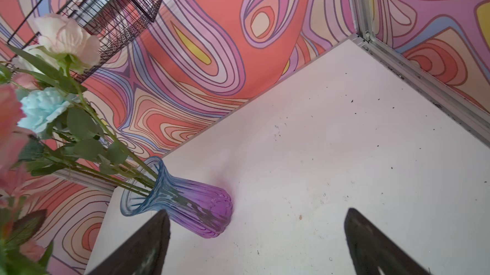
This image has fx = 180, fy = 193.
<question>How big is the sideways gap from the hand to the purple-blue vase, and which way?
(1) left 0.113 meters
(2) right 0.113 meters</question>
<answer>(1) left 0.113 meters</answer>
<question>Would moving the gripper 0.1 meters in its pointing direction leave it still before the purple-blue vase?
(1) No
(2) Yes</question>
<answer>(2) Yes</answer>
